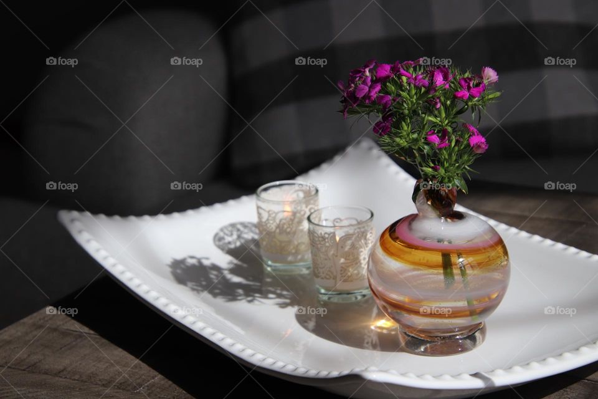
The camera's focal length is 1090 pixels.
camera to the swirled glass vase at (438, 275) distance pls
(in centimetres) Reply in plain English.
Roughly 71.7 cm from the viewpoint.
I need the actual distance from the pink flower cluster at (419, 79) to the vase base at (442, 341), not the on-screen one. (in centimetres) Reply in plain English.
It's about 18.2 cm.
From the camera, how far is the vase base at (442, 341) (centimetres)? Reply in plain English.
Around 74.6 cm.
